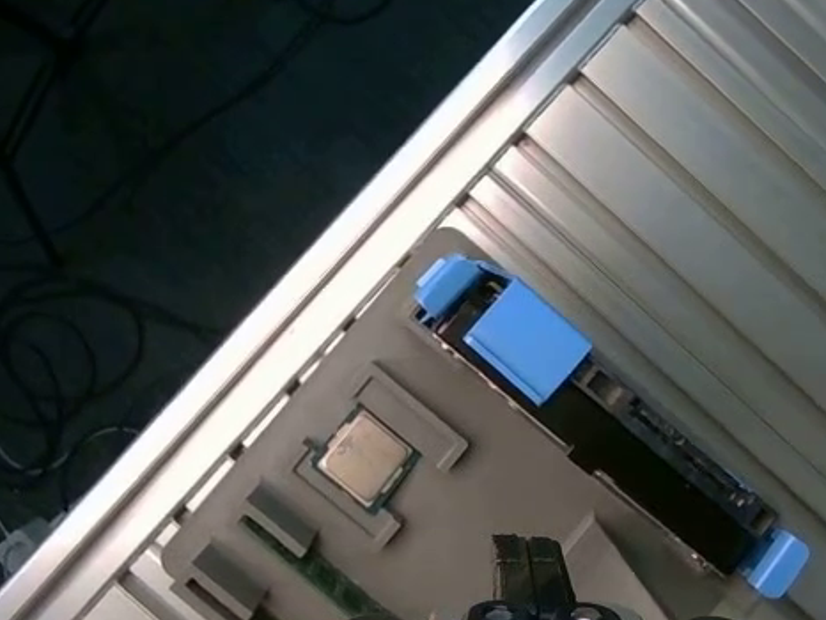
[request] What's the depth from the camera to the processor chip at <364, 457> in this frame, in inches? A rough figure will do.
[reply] Its depth is about 12 inches.
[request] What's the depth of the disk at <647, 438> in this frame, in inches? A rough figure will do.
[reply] Its depth is about 7 inches.
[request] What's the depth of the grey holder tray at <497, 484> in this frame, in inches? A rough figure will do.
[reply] Its depth is about 13 inches.
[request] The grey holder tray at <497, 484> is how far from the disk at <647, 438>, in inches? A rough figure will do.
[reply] 6 inches
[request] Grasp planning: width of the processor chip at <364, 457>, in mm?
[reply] About 35 millimetres.
